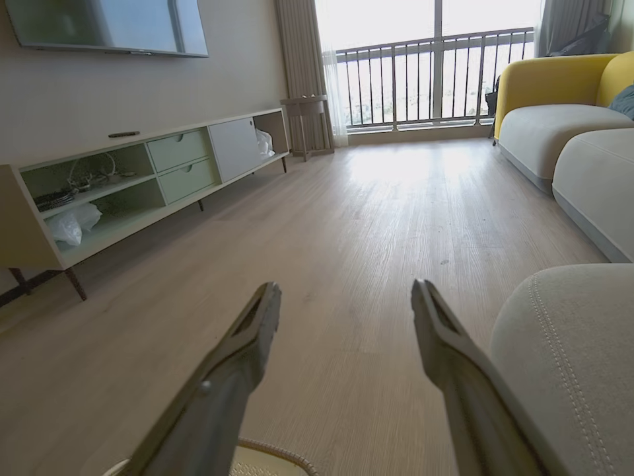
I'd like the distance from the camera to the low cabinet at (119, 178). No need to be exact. Approximately 1.47 meters.
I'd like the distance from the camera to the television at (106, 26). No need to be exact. Approximately 1.58 meters.
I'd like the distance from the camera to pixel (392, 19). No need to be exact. Approximately 3.14 meters.
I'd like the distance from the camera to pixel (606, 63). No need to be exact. Approximately 1.93 meters.
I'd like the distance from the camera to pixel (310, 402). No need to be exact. Approximately 0.69 meters.
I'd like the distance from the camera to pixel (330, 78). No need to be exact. Approximately 3.31 meters.
